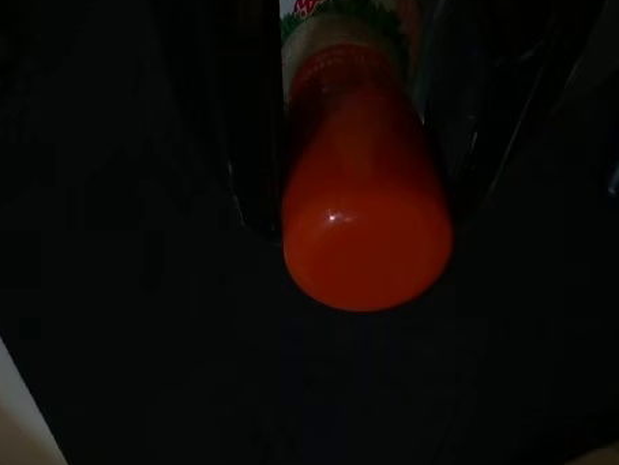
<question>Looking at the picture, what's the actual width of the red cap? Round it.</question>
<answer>Somewhere near 2 cm.</answer>
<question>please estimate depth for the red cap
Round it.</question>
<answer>About 7 cm.</answer>
